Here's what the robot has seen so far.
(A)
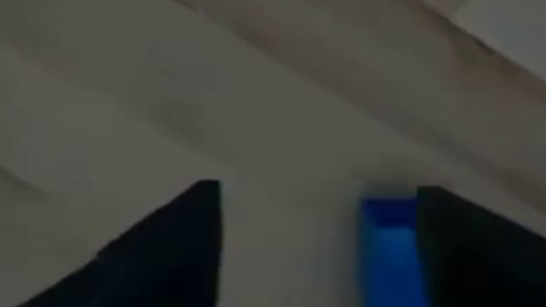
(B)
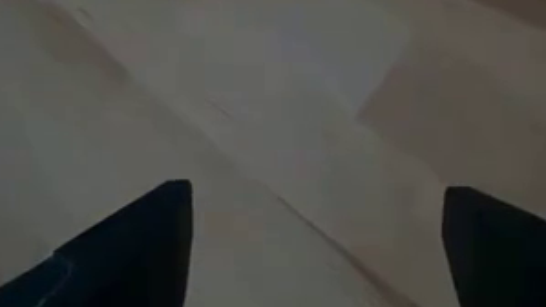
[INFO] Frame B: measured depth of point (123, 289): 3 inches
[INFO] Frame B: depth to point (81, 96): 12 inches
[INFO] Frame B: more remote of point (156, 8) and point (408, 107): Point (156, 8)
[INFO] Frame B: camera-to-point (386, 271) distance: 10 inches
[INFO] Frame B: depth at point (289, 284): 10 inches
